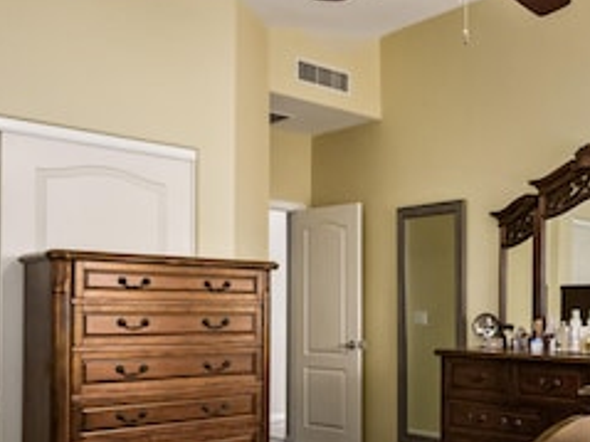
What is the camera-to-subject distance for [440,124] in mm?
5318

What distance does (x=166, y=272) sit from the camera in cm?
371

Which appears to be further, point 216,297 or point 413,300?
point 413,300

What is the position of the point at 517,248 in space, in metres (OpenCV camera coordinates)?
(1.35, 0.16, 4.65)

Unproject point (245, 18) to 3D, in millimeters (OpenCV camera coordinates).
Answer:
(-245, -1147, 4838)

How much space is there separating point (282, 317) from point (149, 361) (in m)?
4.64

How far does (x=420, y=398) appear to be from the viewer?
534 cm

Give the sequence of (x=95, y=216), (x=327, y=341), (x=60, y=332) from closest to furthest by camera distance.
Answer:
(x=60, y=332) < (x=95, y=216) < (x=327, y=341)

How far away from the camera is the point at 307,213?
6281 millimetres

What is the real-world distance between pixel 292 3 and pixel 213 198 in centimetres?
123

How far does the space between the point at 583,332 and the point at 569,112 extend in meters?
1.29

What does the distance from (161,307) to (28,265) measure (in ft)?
2.20

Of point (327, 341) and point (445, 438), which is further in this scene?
point (327, 341)

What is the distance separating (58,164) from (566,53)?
2789 mm

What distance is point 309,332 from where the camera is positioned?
20.4ft

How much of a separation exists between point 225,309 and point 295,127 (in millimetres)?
2663

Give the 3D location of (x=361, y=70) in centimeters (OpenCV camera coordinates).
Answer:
(50, -106, 578)

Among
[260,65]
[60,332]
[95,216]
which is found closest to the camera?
[60,332]

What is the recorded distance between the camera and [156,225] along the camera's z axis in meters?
4.39

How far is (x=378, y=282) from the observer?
5.72 m

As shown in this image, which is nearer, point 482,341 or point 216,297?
point 216,297

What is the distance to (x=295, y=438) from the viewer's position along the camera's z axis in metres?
6.29

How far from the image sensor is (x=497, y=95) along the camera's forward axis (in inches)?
193
